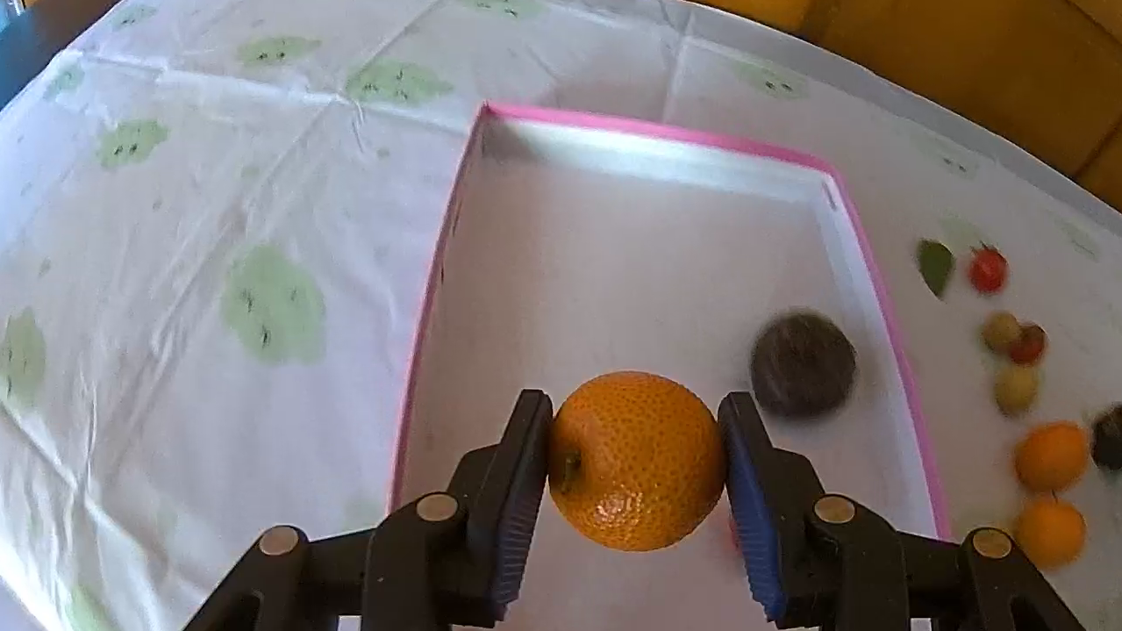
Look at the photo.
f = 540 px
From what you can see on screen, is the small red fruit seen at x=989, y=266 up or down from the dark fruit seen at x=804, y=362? up
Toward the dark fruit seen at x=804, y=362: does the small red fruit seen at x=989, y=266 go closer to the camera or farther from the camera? closer
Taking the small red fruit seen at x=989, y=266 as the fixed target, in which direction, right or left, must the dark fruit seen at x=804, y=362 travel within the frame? right
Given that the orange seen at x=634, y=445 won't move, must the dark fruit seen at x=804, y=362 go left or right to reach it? left
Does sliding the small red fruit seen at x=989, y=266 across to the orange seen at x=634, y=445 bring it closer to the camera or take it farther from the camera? closer
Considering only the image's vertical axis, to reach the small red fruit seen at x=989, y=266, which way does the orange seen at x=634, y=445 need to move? up
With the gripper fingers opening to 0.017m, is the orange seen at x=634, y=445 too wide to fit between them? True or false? true
